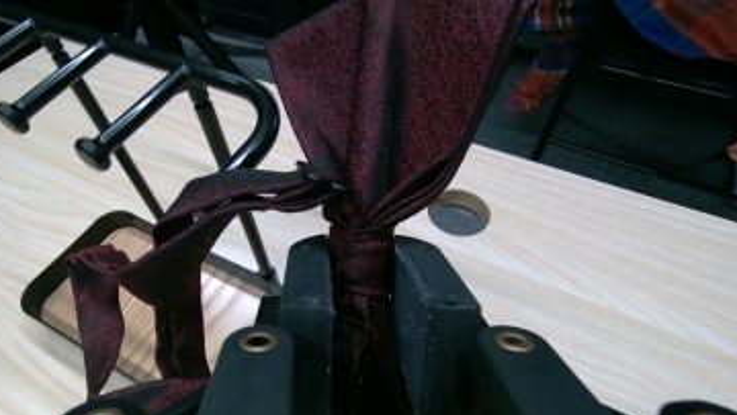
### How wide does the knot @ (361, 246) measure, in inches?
0.5 inches

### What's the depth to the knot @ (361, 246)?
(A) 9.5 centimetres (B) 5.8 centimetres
A

